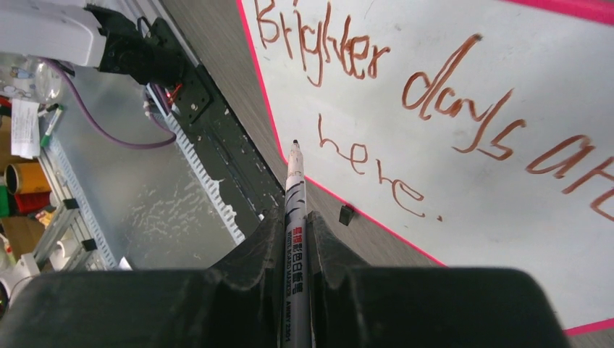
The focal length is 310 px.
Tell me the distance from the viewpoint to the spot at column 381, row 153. roughly 27.1 cm
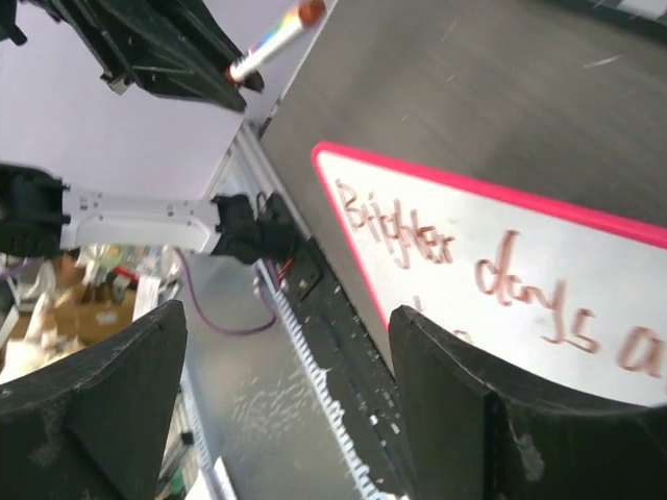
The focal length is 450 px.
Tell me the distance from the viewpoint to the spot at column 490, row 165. roughly 49.4 cm
